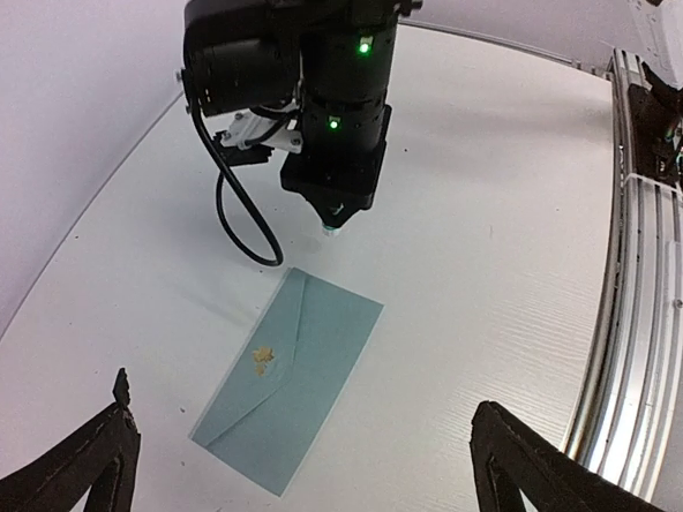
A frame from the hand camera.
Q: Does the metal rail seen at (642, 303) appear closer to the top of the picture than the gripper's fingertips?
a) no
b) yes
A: b) yes
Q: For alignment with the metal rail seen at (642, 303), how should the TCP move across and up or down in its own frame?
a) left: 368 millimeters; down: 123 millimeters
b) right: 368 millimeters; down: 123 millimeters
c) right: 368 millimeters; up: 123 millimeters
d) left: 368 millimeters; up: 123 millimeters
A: b) right: 368 millimeters; down: 123 millimeters
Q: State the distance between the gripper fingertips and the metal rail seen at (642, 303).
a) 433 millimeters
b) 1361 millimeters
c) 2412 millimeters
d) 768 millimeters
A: a) 433 millimeters
